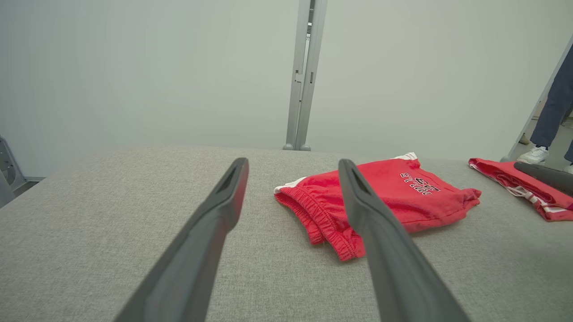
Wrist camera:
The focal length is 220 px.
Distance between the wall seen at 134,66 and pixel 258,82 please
approx. 37.7cm
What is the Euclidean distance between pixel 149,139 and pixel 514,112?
approx. 142.4cm
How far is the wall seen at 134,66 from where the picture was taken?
approx. 65.1cm
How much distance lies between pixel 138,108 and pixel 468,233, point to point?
approx. 88.8cm
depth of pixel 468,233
approx. 29.4cm
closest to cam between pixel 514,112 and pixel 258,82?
pixel 258,82
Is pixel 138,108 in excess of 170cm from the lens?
nope
